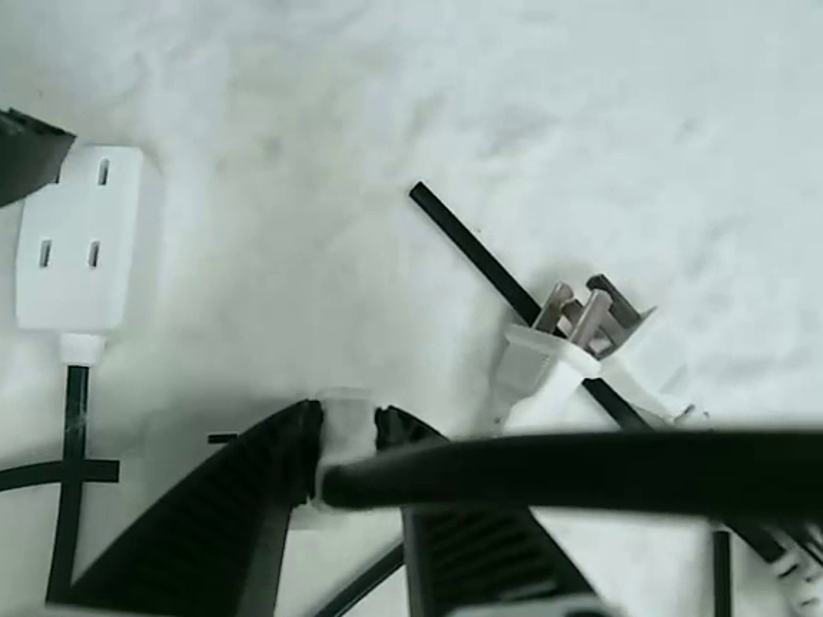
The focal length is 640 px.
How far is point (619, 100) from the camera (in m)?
0.187
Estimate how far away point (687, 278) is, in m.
0.175
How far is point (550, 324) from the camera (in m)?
0.160
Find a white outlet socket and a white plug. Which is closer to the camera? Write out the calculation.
White outlet socket: at (78, 238), depth ≈ 16.1 cm
White plug: at (344, 425), depth ≈ 13.0 cm
Comparison: 13.0 < 16.1
Closer: white plug
